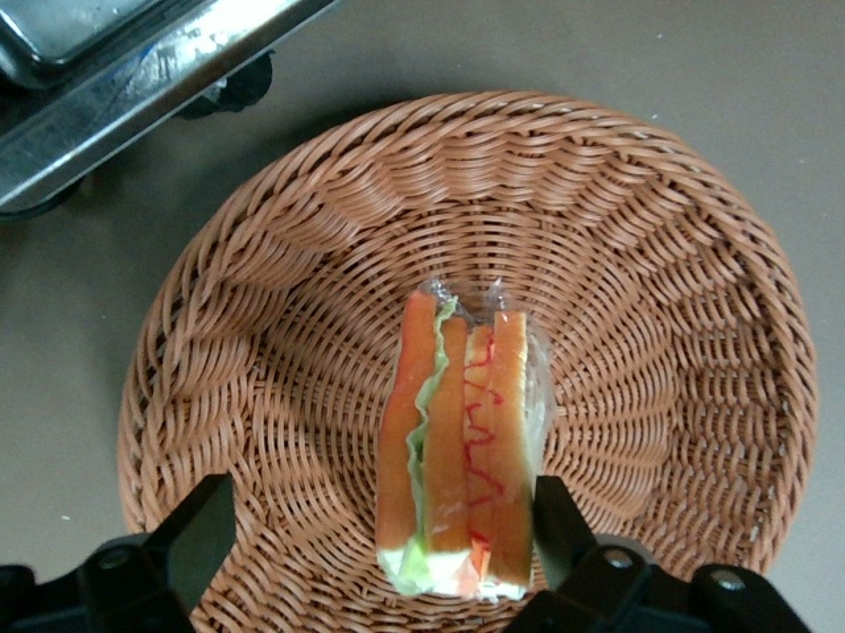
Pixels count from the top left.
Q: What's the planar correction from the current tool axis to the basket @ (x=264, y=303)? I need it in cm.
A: You'd move 5.6 centimeters to the left and 5.1 centimeters up.
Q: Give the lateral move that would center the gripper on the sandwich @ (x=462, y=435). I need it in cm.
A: Estimate: 2.3 centimeters to the right.
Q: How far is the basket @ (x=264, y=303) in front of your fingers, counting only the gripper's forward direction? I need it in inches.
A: Close to 2.5 inches.
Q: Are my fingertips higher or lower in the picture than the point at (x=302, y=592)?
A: The fingertips are higher in the picture.
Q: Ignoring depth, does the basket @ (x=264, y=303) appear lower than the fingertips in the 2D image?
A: No.
